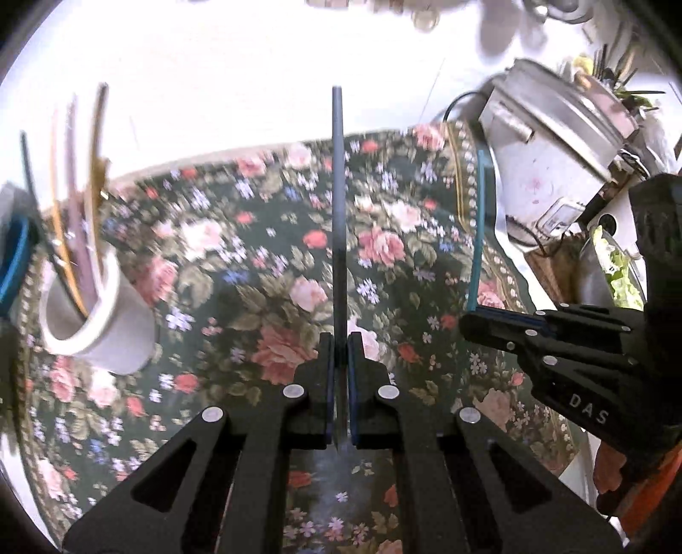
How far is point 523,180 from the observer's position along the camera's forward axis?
0.286 metres

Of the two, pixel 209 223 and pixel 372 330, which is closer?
pixel 372 330

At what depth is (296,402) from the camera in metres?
0.076

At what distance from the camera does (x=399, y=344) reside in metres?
0.238

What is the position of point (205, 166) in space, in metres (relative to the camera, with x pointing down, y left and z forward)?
(-0.149, 0.187, 0.304)

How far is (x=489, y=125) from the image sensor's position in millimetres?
297

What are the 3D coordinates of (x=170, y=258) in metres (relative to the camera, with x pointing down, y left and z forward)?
(-0.017, 0.187, 0.243)

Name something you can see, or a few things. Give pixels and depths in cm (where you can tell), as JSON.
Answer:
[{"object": "white cooker", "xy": [550, 162], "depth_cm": 24.2}, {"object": "teal stick", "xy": [478, 230]}, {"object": "grey stick", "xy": [338, 222]}, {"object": "white cup", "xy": [100, 324]}, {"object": "floral cloth", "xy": [264, 273], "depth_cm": 25.9}]

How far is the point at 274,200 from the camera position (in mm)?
314

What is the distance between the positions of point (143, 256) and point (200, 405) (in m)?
0.179

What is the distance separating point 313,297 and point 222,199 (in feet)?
0.576

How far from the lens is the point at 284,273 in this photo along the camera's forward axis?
0.263 m

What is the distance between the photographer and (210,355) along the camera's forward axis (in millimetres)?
205

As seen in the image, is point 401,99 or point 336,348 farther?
point 401,99

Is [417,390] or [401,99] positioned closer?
[417,390]

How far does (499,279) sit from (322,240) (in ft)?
0.809

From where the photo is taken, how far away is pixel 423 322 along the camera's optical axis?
0.253 metres

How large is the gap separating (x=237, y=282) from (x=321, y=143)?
0.231 meters
